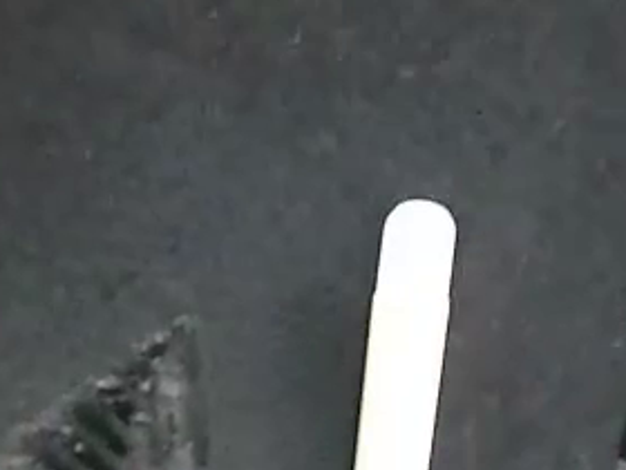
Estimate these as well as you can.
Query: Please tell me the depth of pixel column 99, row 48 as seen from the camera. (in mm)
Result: 167
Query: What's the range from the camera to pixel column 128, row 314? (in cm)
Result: 17.9
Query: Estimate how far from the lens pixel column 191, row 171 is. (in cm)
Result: 17.6
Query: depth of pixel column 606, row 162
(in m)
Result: 0.196
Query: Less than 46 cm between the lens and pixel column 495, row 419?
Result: yes
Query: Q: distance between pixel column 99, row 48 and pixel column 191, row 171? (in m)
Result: 0.026
